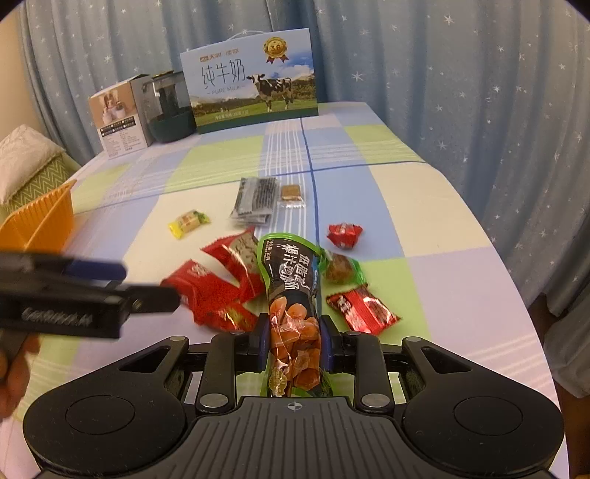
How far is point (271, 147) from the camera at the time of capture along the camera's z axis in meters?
0.429

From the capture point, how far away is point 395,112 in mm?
649

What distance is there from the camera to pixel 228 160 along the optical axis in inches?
16.31

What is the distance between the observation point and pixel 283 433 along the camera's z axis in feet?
0.155

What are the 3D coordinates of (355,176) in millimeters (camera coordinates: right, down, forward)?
(77, -99, 332)

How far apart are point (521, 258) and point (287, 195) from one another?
3.272 ft

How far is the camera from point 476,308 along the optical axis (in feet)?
0.581

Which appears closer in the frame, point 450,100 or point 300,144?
point 300,144

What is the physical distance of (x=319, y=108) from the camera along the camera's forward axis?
0.590m

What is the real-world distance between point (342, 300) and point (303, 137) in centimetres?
34.9

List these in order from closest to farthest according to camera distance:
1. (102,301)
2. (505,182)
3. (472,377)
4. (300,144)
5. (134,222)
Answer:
(472,377), (102,301), (134,222), (300,144), (505,182)

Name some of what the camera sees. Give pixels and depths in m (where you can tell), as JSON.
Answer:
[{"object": "small red candy", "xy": [345, 236], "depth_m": 0.231}, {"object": "orange basket", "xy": [41, 225]}, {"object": "long green-edged snack pack", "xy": [291, 280], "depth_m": 0.151}, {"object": "biscuit", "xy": [291, 193], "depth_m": 0.303}, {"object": "green-wrapped sweet", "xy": [339, 269], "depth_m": 0.209}, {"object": "milk carton box", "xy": [251, 81], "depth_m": 0.489}]

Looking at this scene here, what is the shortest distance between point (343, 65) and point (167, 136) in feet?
1.593

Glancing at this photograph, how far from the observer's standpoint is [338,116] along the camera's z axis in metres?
0.530

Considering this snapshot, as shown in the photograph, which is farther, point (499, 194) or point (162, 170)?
point (499, 194)

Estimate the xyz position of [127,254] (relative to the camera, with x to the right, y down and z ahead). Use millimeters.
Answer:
(-193, -1, 280)

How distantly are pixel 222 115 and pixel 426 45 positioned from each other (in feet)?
1.801

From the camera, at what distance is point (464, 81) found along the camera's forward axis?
51.2 cm
